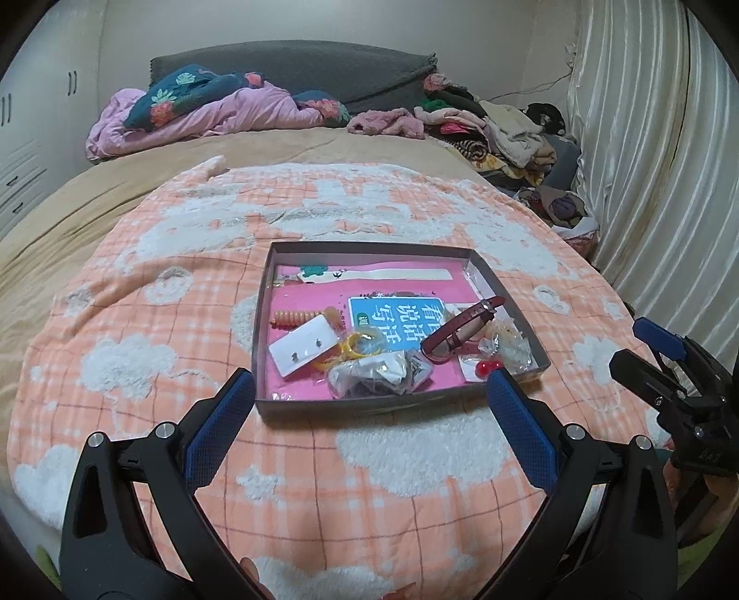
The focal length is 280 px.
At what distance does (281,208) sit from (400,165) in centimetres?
55.0

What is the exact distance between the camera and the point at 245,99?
107.5cm

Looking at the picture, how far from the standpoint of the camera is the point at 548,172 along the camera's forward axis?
1.525m

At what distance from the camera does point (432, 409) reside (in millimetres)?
256

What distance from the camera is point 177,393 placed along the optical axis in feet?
0.688

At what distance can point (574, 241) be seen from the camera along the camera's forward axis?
1.245 metres

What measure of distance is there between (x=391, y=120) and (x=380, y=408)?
1566mm

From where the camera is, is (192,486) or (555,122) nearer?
(192,486)

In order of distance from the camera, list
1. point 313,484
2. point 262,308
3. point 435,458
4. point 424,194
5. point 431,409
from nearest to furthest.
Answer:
point 313,484 → point 435,458 → point 431,409 → point 262,308 → point 424,194

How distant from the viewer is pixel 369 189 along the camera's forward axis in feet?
2.152

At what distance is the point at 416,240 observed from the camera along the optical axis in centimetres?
48.7

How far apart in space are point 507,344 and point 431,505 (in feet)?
0.610

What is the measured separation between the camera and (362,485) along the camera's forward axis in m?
0.194

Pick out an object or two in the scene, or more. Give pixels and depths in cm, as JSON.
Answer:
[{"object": "burgundy leather-strap watch", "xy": [455, 330], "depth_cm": 27.7}, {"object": "shallow grey cardboard tray", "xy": [370, 407], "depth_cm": 22.2}]

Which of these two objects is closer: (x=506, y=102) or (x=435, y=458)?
(x=435, y=458)

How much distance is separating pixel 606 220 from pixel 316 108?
1840mm

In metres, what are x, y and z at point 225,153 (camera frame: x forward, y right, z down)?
(0.857, -0.526, -0.518)

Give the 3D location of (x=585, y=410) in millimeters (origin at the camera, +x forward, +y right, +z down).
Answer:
(253, 267, 143)
